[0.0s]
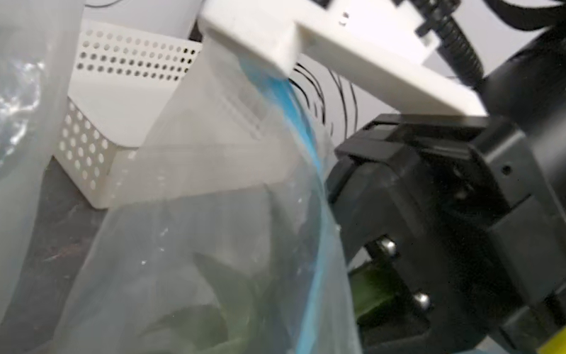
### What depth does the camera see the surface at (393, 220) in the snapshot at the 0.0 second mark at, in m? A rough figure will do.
0.14 metres

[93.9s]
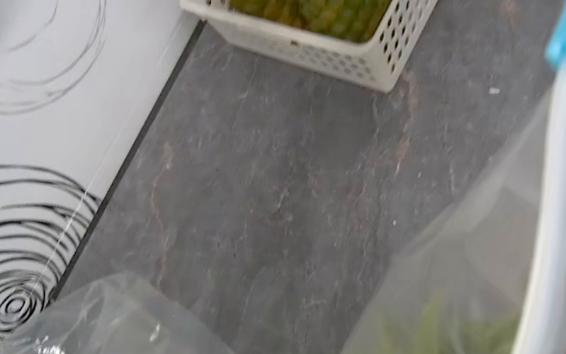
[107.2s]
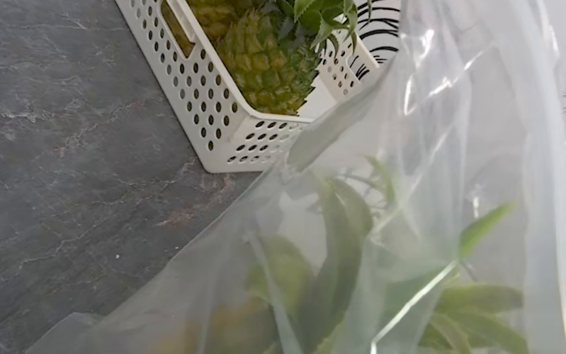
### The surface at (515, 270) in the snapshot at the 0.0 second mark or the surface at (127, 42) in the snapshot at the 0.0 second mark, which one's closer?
the surface at (515, 270) in the snapshot at the 0.0 second mark

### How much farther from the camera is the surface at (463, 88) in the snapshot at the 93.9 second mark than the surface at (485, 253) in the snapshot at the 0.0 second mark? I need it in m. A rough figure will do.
0.30 metres

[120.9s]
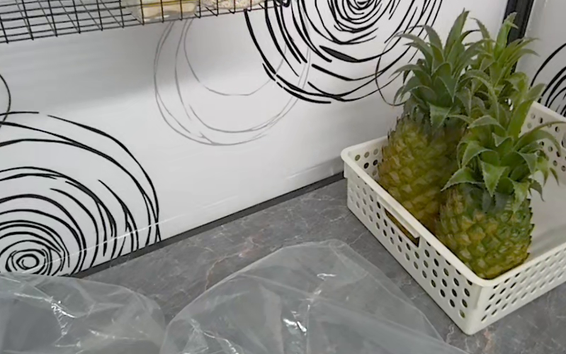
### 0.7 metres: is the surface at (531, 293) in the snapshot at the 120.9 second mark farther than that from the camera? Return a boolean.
false

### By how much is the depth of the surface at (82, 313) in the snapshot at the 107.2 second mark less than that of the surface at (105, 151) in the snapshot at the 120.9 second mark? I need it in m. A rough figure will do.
0.26 metres

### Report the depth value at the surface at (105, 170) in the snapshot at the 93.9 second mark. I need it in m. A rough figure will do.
0.63 metres

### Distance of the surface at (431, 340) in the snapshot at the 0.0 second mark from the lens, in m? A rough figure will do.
0.15 metres

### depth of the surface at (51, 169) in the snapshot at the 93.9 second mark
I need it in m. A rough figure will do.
0.58 metres

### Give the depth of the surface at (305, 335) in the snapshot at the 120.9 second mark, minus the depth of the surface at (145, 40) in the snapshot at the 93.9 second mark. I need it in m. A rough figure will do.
-0.14 metres

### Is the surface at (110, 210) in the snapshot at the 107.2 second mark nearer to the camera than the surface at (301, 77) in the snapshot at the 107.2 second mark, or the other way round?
the surface at (110, 210) in the snapshot at the 107.2 second mark

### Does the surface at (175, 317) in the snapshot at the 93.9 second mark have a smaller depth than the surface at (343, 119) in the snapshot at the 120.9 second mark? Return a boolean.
true

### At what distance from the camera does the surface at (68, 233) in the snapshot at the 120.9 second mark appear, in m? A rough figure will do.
0.57 metres

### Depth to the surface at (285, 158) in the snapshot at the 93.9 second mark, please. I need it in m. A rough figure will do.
0.50 metres

